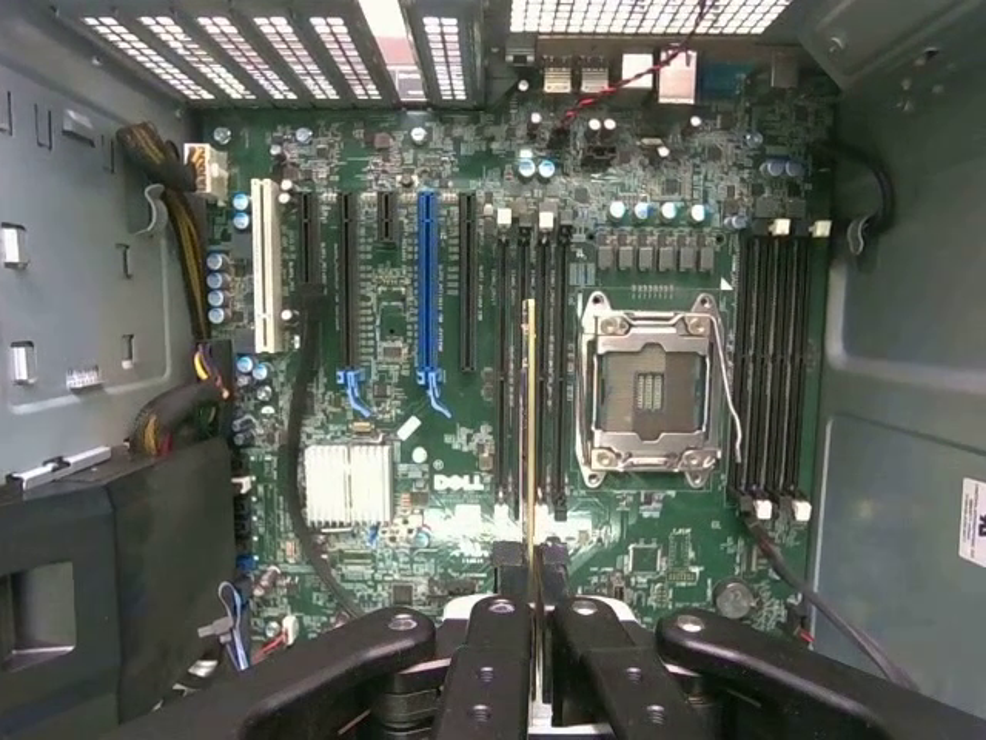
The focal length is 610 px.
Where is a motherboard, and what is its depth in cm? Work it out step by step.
Pixel: (546, 370)
Opposite edges: (238, 363), (820, 351)
Apparent size = √((820 - 238)² + (363 - 351)²) = 582 px
True size ≈ 30.4 cm
Distance from the camera = focal length · true size / apparent size = 610 · 30.4 / 582 = 31.9 cm
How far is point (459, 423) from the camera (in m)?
0.322
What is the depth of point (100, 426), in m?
0.241
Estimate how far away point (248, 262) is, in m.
0.315
